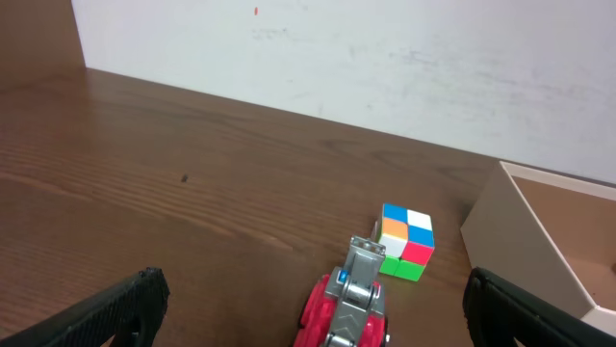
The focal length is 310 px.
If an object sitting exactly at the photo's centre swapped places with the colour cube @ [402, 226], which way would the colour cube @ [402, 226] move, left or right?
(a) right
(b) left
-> (b)
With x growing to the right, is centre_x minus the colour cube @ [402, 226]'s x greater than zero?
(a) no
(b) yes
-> (a)
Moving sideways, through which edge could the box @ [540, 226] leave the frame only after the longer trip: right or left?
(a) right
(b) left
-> (b)
